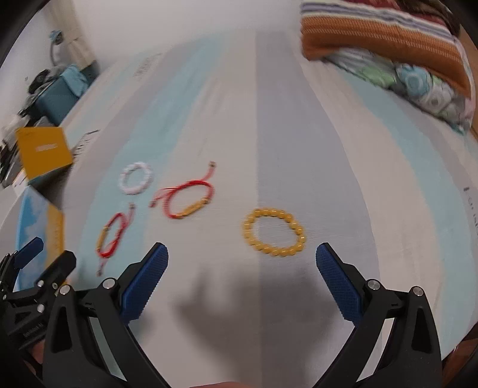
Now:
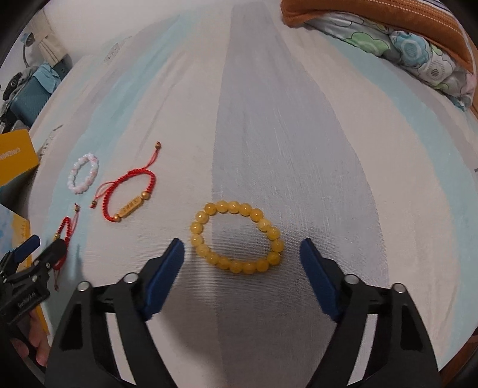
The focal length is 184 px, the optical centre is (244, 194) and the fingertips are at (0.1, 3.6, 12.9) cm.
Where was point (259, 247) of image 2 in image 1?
[290, 239]
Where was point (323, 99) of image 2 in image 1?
[335, 135]
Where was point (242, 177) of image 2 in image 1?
[278, 192]
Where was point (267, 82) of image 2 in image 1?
[293, 118]
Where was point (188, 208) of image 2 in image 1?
[240, 211]
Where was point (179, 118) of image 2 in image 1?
[226, 142]
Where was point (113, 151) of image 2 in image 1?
[168, 163]
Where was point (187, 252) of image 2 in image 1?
[239, 242]
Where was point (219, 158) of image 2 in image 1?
[261, 178]
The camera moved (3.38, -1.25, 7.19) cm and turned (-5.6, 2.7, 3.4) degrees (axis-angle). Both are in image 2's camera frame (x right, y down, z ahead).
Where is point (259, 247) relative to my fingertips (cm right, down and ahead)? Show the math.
Same point in image 1: (290, 239)
Lens distortion: small
With the camera's turn undone = (290, 239) rotated by (5.6, -2.7, -3.4) degrees = (282, 218)
Shift in y = 218 - 247 = -29 px
Pixels from centre = 218 - 194 = 24 px
Depth = (focal length * move down - pixels from centre * move ahead) / shift = (184 * (-1.25) - 24 * 7.19) / (-29) = (-230 - 172.56) / (-29) = -402.56 / (-29) = 13.9 cm
Right of the camera = (x - centre x) * depth / focal length = (259 - 244) * 13.9 / 184 = 1.1 cm
Down from the camera = (y - centre y) * depth / focal length = (247 - 194) * 13.9 / 184 = 4.0 cm
From the fingertips = (right, down, depth) - fingertips = (1.1, 4.0, 13.9) - (0.1, 3.6, 12.9) = (1.0, 0.4, 1.0) cm
Between the fingers? maybe
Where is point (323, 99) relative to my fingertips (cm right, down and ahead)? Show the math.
Same point in image 1: (335, 135)
Lens distortion: too large to triangulate
Depth by eye ≈ 20.9 cm
Right of the camera ≈ 10.8 cm
Down from the camera ≈ -13.0 cm
From the fingertips = (right, down, depth) - fingertips = (10.8, -13.0, 20.9) - (0.1, 3.6, 12.9) = (10.7, -16.6, 8.0) cm
Between the fingers? no
